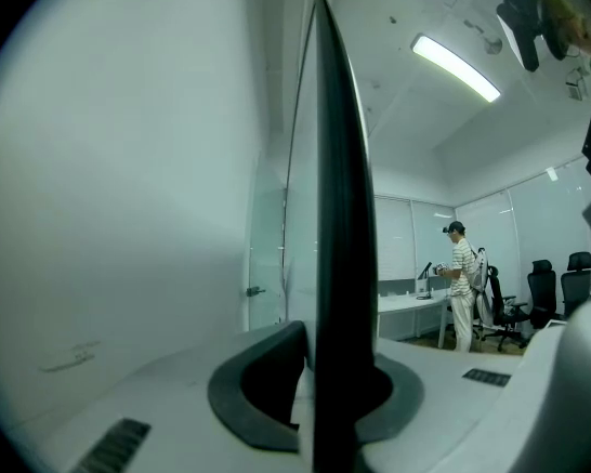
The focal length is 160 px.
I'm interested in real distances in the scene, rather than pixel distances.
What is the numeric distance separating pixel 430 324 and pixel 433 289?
615mm

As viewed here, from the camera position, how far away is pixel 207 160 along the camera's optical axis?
0.701 meters

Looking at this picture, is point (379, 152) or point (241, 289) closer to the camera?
point (241, 289)

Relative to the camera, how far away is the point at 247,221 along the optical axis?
1.380 meters

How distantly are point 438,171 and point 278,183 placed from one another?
3041mm

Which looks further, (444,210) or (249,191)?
(444,210)

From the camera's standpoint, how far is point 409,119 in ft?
6.284

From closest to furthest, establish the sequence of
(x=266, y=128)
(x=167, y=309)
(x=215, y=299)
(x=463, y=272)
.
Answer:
(x=167, y=309) → (x=215, y=299) → (x=463, y=272) → (x=266, y=128)

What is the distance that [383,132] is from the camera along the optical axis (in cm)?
229.1

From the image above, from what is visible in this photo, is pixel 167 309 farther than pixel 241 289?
No

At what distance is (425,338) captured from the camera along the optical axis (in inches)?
71.33

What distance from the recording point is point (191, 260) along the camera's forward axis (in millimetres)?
618

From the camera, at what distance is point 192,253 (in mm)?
628

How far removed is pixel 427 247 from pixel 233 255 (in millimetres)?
2776

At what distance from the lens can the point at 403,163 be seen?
2356 millimetres

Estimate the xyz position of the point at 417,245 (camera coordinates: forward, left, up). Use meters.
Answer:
(2.170, -1.918, -0.124)

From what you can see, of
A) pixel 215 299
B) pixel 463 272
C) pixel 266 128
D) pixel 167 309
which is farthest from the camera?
pixel 266 128

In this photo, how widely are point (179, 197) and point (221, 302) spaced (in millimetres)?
620

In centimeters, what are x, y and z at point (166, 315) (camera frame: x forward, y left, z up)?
(43.9, 43.5, -25.4)

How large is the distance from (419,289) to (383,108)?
2.689 m

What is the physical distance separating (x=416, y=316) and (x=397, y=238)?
1.307m

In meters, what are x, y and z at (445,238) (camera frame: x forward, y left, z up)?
(2.196, -2.623, -0.013)

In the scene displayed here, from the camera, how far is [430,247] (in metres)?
2.168
